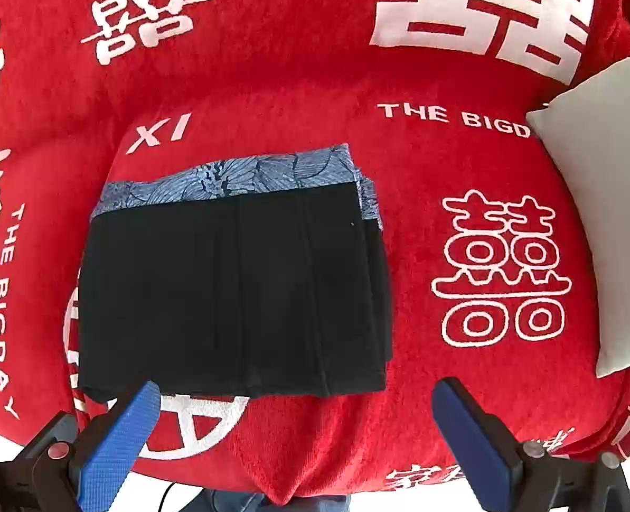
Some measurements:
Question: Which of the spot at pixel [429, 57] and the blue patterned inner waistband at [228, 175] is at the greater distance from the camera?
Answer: It's the spot at pixel [429, 57].

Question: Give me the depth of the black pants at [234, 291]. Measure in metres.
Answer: 0.24 m.

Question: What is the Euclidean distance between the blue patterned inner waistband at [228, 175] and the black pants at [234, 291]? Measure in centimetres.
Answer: approx 10 cm

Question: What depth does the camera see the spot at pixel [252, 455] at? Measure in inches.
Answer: About 11 in from the camera.

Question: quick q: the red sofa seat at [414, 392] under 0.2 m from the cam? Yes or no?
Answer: No

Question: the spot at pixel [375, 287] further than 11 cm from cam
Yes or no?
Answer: Yes

